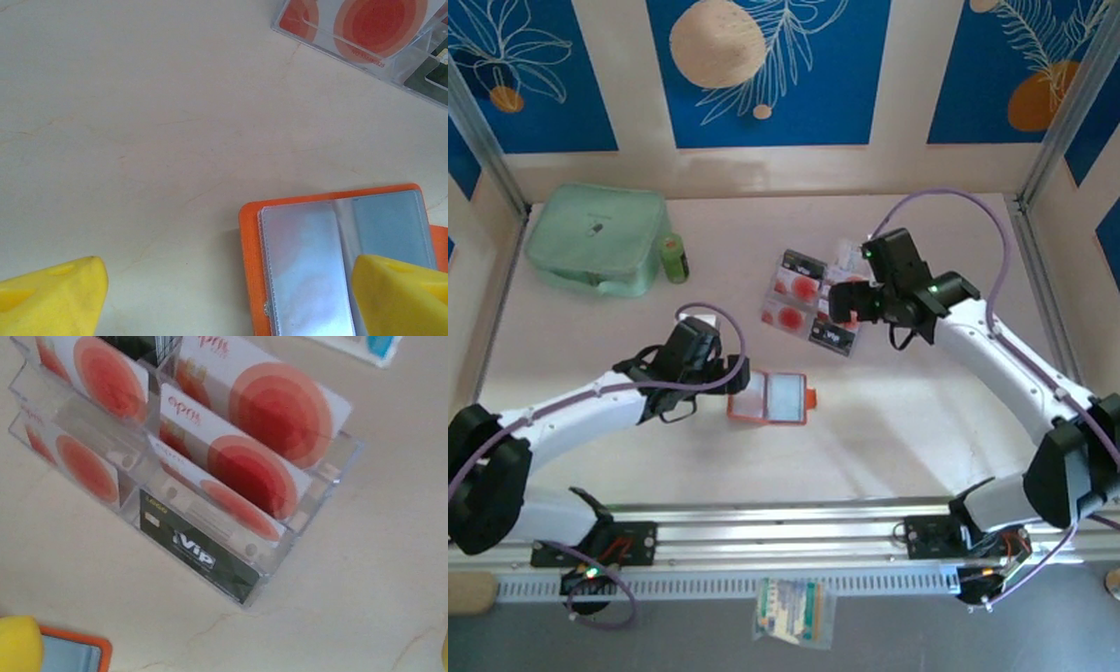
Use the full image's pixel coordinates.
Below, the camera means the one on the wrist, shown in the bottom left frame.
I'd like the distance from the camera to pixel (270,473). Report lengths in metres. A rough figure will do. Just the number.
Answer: 0.19
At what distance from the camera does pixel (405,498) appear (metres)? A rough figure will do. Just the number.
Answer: 0.26
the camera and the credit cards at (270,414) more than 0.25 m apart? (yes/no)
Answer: no
